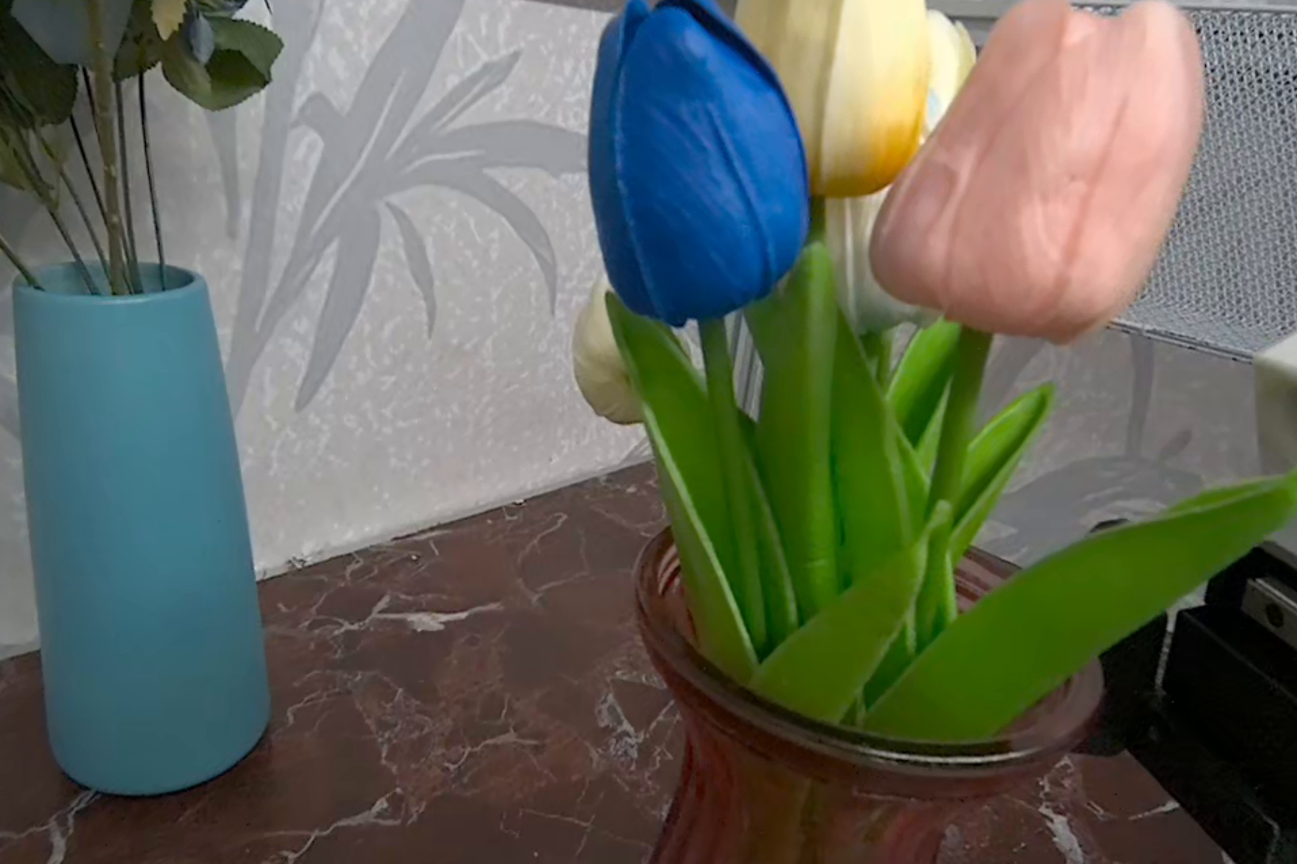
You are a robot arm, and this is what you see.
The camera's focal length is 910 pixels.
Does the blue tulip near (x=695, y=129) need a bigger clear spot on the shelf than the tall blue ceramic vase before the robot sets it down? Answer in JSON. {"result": "no"}
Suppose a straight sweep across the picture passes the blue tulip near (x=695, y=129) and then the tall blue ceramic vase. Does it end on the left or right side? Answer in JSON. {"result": "left"}
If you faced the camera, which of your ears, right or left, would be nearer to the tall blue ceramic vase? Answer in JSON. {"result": "right"}
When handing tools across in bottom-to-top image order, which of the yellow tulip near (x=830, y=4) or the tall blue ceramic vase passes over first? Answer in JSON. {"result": "the tall blue ceramic vase"}
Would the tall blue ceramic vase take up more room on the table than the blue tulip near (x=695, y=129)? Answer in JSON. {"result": "yes"}
